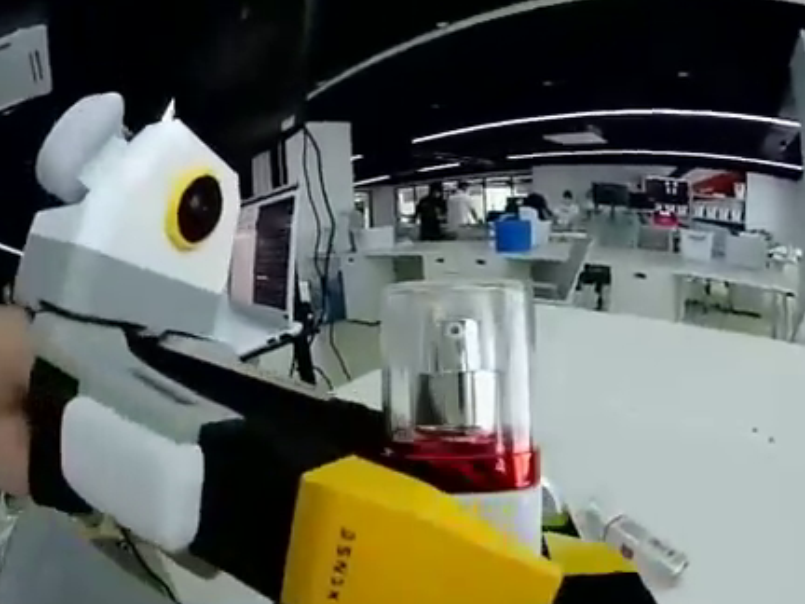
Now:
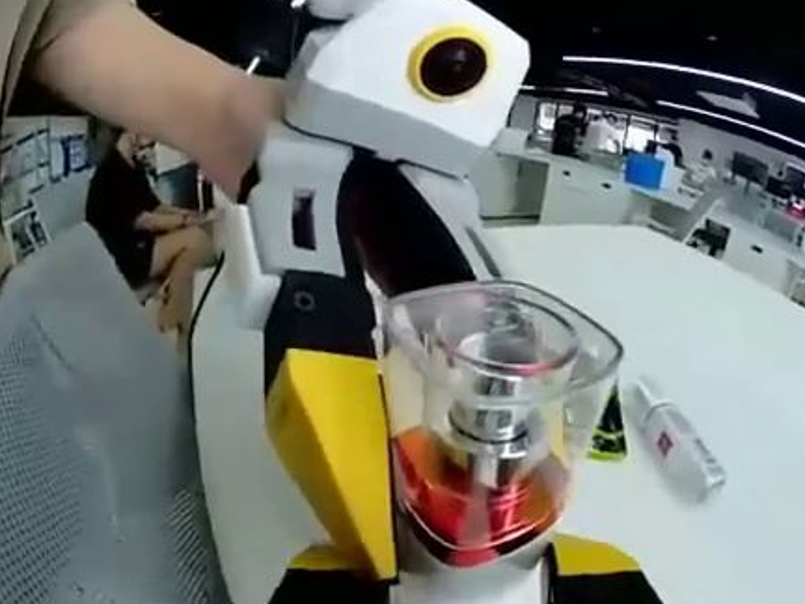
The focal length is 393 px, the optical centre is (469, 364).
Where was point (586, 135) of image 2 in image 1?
[447, 212]
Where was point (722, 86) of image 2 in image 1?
[566, 124]
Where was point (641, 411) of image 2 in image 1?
[597, 528]
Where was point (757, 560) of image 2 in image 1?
out of view
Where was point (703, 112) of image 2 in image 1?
[553, 154]
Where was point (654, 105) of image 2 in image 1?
[505, 161]
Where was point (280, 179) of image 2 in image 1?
moved
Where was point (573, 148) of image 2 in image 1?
[438, 229]
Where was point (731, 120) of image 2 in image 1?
[581, 153]
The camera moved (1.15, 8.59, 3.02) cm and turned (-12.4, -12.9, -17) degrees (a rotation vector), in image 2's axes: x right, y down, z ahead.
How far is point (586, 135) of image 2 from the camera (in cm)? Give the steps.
Same point in image 1: (447, 212)
Lens distortion: too large to triangulate
Depth ≈ 418.0 cm
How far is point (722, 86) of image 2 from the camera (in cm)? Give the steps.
Same point in image 1: (566, 124)
Lens distortion: too large to triangulate
Depth ≈ 352.6 cm
